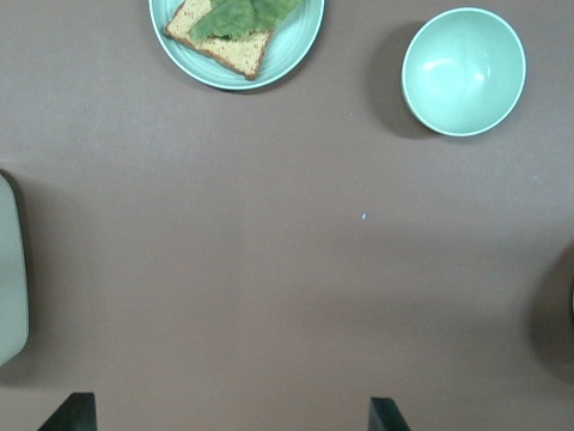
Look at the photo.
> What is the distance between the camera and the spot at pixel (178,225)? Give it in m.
About 0.577 m.
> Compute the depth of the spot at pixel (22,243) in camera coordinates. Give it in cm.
About 55.5 cm.
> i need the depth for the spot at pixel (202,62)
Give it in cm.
About 55.5 cm.
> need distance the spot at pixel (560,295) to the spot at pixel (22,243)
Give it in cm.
About 68.7 cm.
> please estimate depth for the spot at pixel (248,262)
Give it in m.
About 0.585 m.
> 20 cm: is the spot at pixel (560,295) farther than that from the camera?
Yes.
